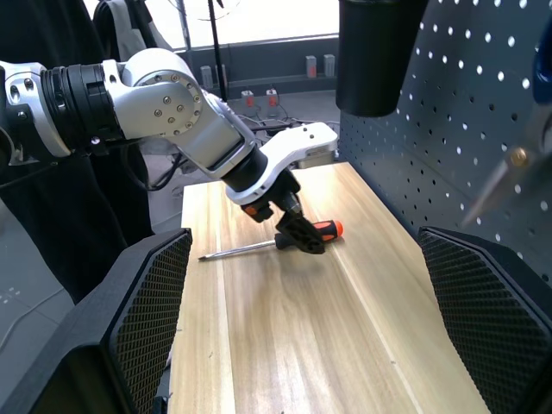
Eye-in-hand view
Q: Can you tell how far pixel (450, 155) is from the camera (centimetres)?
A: 35.3 centimetres
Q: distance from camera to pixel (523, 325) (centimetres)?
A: 6.2 centimetres
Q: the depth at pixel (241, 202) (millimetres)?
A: 352 millimetres
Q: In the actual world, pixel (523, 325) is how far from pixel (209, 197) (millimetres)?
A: 497 millimetres
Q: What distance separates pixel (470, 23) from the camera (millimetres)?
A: 287 millimetres
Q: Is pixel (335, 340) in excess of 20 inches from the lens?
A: No
